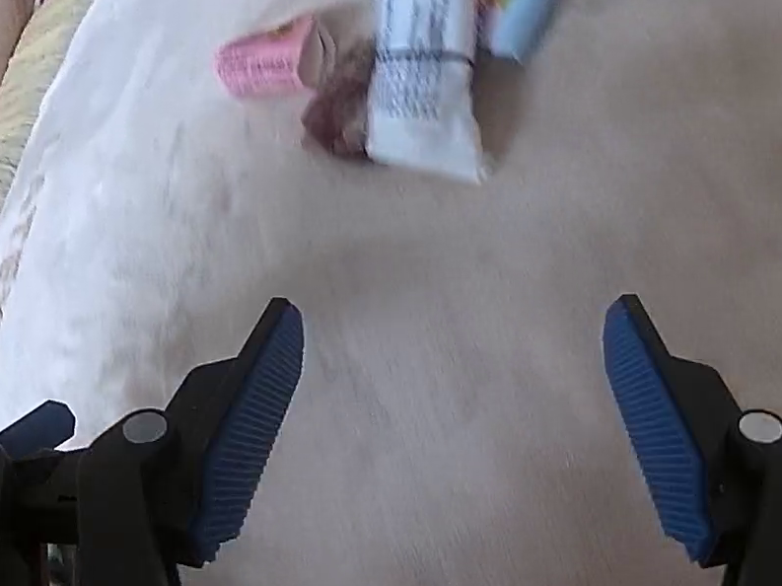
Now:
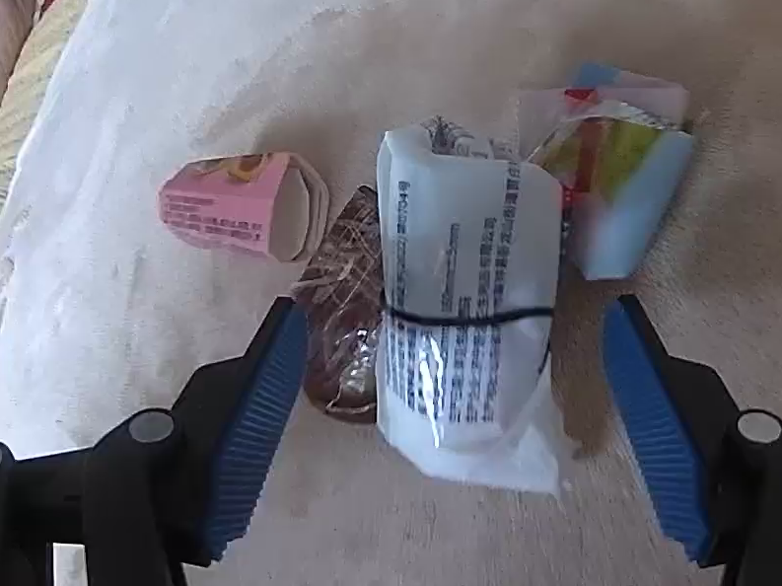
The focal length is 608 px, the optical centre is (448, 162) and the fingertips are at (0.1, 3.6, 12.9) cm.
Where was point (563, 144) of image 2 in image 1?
out of view
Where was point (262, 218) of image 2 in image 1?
[293, 58]
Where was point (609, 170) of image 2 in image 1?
out of view
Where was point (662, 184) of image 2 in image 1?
[536, 1]
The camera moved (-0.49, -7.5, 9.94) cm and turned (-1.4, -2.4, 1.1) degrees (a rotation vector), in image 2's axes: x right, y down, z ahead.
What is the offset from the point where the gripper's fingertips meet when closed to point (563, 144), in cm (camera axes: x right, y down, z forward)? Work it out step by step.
In image 1: out of view, so can't triangulate
Estimated depth ~ 14.1 cm
Right of the camera = (x - centre x) * depth / focal length = (563 - 448) * 14.1 / 608 = 2.7 cm
Down from the camera = (y - centre y) * depth / focal length = (144 - 162) * 14.1 / 608 = -0.4 cm
Offset = (right, down, depth) - fingertips = (2.7, -0.4, 14.1) - (0.1, 3.6, 12.9) = (2.6, -4.0, 1.2) cm
Would closing now pinch that exact spot? no
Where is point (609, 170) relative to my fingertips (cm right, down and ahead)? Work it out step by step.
In image 1: out of view, so can't triangulate
Estimated depth ~ 12.9 cm
Right of the camera = (x - centre x) * depth / focal length = (609 - 448) * 12.9 / 608 = 3.4 cm
Down from the camera = (y - centre y) * depth / focal length = (170 - 162) * 12.9 / 608 = 0.2 cm
Offset = (right, down, depth) - fingertips = (3.4, 0.2, 12.9) - (0.1, 3.6, 12.9) = (3.3, -3.4, 0.0) cm
Would closing now pinch that exact spot? no
